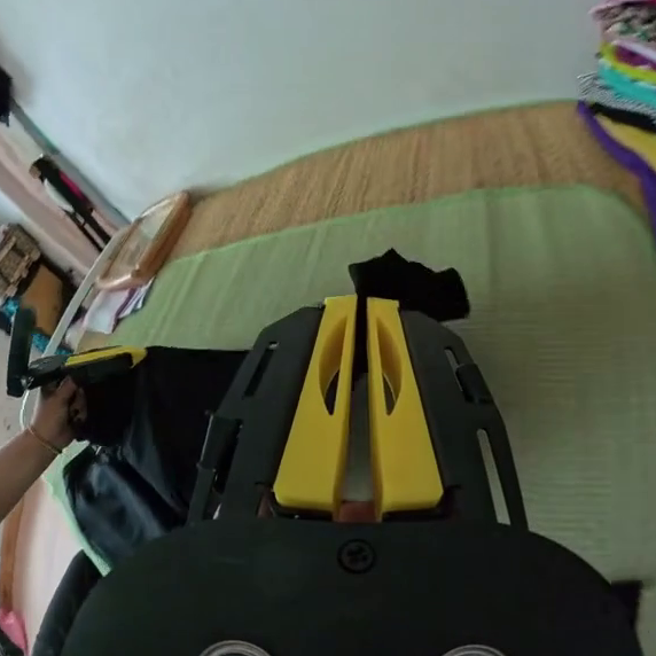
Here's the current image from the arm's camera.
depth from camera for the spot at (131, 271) That's 1040 millimeters.
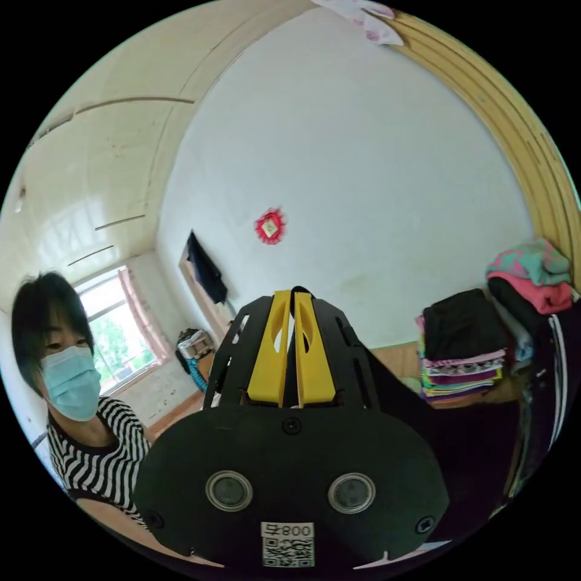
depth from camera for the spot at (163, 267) That's 3742 millimeters.
